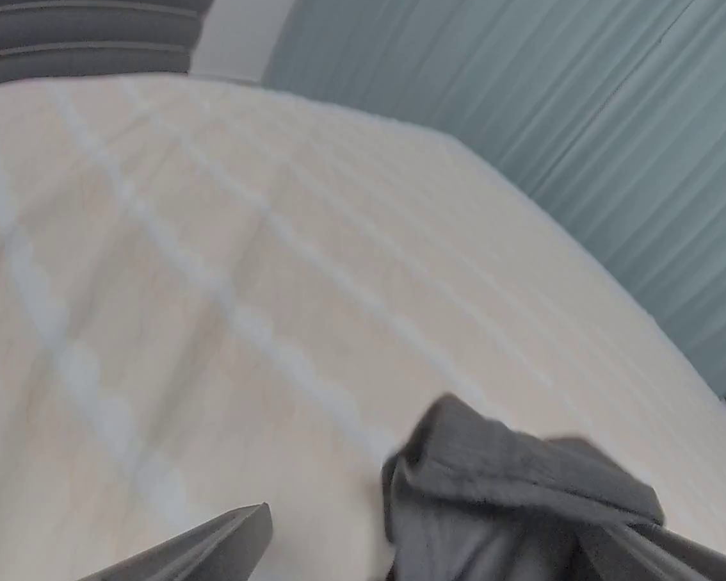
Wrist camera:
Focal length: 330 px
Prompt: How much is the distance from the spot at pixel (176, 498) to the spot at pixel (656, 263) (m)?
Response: 1.510 metres

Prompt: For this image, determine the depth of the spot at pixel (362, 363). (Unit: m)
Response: 0.169 metres

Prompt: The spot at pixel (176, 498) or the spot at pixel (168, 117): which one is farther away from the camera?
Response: the spot at pixel (168, 117)

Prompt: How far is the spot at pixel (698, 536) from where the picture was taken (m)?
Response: 0.165 metres

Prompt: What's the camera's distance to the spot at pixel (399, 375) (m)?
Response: 0.173 metres

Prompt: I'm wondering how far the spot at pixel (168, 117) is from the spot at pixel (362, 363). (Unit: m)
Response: 0.298 metres

